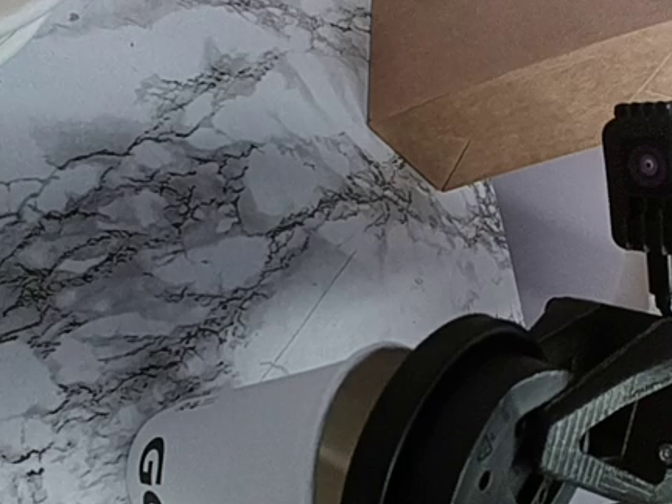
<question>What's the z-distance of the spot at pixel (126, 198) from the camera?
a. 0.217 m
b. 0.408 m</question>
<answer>a. 0.217 m</answer>
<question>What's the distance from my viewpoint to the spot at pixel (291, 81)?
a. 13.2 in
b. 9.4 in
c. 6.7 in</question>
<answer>a. 13.2 in</answer>
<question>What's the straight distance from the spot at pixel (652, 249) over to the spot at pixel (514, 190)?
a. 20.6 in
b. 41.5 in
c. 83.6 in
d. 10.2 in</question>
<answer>a. 20.6 in</answer>
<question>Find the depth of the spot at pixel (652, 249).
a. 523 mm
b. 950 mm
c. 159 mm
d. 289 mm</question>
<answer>c. 159 mm</answer>
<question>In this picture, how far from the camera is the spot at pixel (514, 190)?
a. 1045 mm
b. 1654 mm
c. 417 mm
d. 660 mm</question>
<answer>d. 660 mm</answer>
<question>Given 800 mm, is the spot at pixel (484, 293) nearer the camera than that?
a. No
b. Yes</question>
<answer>b. Yes</answer>
